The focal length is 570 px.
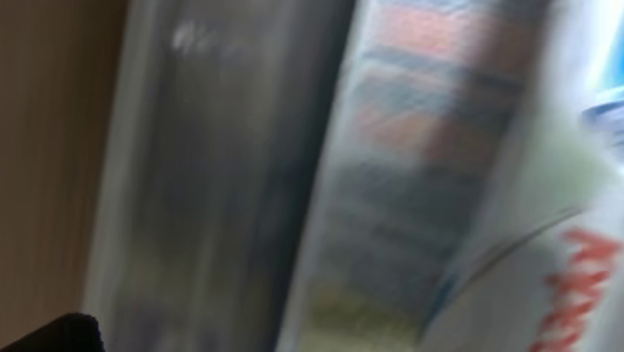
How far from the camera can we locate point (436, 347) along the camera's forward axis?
0.146m

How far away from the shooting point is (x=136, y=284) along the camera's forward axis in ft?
0.792

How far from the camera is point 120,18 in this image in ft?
0.749

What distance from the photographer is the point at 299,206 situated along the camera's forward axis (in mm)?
208

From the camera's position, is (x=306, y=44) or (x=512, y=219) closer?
(x=512, y=219)

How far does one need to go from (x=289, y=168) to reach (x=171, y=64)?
6.2 centimetres

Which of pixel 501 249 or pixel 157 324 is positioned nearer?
pixel 501 249

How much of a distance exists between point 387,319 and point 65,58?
171 mm

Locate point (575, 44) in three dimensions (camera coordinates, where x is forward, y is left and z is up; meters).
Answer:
(0.114, -0.055, 0.027)

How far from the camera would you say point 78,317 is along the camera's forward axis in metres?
0.095

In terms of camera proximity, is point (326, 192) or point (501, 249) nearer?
point (501, 249)

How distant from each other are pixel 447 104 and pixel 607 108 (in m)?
0.039

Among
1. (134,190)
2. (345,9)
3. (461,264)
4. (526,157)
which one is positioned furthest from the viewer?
(134,190)

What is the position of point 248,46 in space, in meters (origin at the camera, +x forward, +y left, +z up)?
(0.208, 0.023, 0.047)

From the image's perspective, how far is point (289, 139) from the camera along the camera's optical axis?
0.207 metres

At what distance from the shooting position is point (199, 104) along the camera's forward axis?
219mm

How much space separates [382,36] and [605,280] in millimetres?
80

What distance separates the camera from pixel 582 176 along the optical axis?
0.395 ft

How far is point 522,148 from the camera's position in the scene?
12.7 cm

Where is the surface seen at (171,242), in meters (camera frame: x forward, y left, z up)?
(0.232, 0.055, -0.026)

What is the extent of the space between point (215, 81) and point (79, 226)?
8.9 cm

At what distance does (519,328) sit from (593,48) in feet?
0.218

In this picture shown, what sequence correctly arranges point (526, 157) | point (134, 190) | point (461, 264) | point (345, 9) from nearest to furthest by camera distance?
point (526, 157), point (461, 264), point (345, 9), point (134, 190)
